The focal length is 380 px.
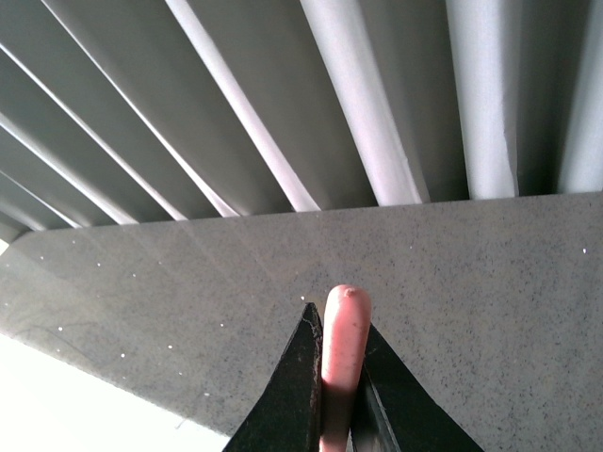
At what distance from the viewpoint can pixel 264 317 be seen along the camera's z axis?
49.1 cm

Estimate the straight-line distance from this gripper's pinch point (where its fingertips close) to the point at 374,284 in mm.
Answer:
369

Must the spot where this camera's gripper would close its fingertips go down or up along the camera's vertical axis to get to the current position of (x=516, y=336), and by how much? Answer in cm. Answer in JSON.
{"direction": "down", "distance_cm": 8.1}

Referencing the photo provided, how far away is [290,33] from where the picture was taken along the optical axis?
41.3cm

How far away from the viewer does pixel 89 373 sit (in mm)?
551

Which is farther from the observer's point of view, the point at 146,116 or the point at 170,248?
the point at 170,248

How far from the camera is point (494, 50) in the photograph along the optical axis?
12.89 inches

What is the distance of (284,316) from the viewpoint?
47.9cm

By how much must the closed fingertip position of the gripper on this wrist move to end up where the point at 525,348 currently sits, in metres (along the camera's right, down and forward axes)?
(0.203, 0.090, 0.250)

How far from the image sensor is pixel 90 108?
0.530m

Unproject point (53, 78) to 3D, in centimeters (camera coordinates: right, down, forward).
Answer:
(-33.0, -20.2, 49.4)

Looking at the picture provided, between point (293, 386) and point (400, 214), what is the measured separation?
0.468 metres

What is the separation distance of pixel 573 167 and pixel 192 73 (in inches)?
18.62

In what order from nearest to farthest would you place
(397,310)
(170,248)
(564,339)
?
(564,339) → (397,310) → (170,248)

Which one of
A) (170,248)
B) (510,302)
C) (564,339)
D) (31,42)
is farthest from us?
(170,248)

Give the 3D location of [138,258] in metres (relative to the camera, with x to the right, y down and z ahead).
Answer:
(-0.300, 0.052, 0.690)

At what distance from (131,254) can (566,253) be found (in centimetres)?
68.1

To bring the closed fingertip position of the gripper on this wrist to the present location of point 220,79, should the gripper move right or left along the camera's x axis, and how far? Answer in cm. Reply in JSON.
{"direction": "left", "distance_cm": 10.1}

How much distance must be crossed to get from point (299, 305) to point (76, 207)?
1.953 feet

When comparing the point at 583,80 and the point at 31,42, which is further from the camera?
the point at 31,42

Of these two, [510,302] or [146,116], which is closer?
[510,302]

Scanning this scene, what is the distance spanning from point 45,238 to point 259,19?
0.786 metres

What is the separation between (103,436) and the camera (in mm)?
468

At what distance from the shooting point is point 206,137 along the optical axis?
0.543 m

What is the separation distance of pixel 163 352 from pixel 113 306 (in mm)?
173

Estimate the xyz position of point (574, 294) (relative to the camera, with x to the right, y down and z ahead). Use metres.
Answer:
(0.268, 0.063, 0.365)

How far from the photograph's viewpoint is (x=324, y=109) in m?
0.485
